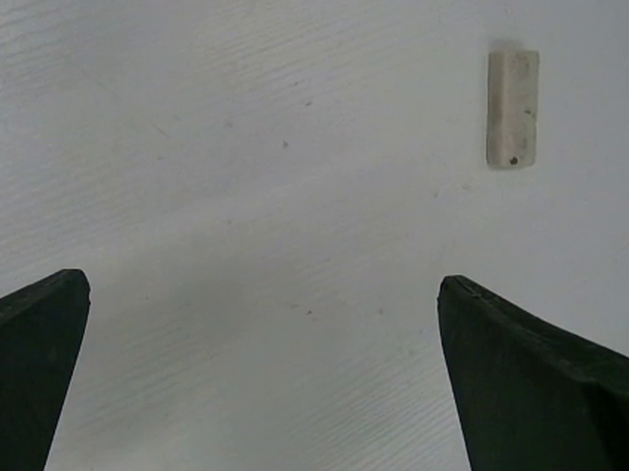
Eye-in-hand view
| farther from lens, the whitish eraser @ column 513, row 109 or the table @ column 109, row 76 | whitish eraser |
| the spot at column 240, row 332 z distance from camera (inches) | 10 |
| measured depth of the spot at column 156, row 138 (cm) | 22 |
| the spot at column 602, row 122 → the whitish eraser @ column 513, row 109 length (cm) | 7 |
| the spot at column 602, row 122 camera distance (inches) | 12 |
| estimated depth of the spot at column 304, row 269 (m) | 0.25 |
